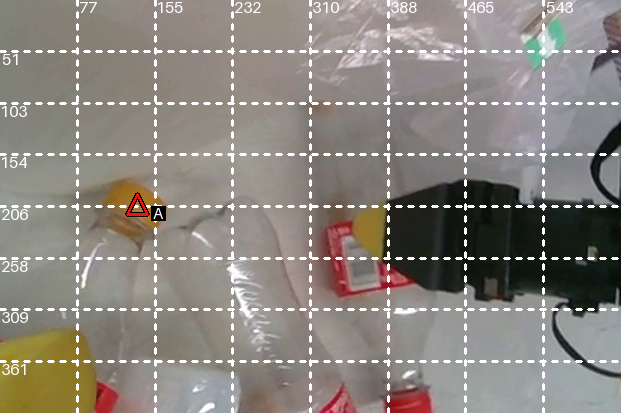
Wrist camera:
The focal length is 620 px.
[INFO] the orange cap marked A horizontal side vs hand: left
